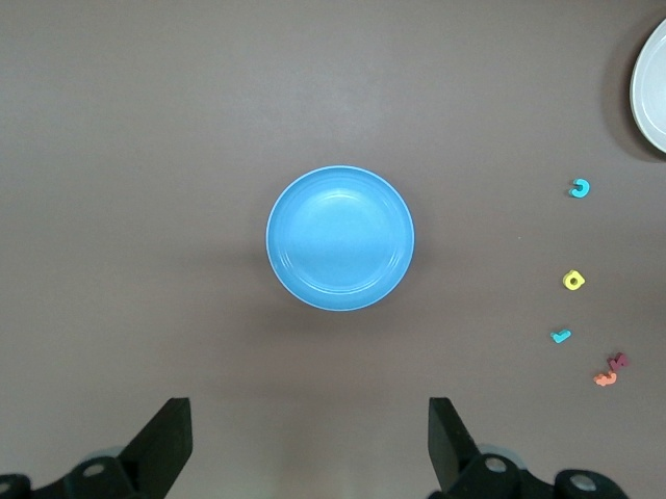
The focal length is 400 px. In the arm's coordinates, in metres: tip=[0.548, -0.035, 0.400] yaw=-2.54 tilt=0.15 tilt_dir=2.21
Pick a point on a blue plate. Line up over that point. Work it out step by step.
Blue plate: at (340, 228)
Going straight down, the gripper lands at: (327, 230)
Gap right in the picture: about 0.018 m
Gap up in the picture: about 0.002 m
Picture right, in the arm's axes = (cos(yaw), sin(yaw)) = (cos(-2.54), sin(-2.54)) = (-0.824, -0.566)
Picture up, in the arm's axes = (-sin(yaw), cos(yaw)) = (0.566, -0.824)
Move = gap right * picture right + gap up * picture up = 0.018 * (-0.824, -0.566) + 0.002 * (0.566, -0.824) = (-0.014, -0.012) m
Target = tip + move = (0.548, -0.035) + (-0.014, -0.012) = (0.534, -0.047) m
Distance to move = sqrt((-0.014)^2 + (-0.012)^2) = 0.018 m
Lined up already (within 0.02 m)? 0.018 < 0.02, so yes
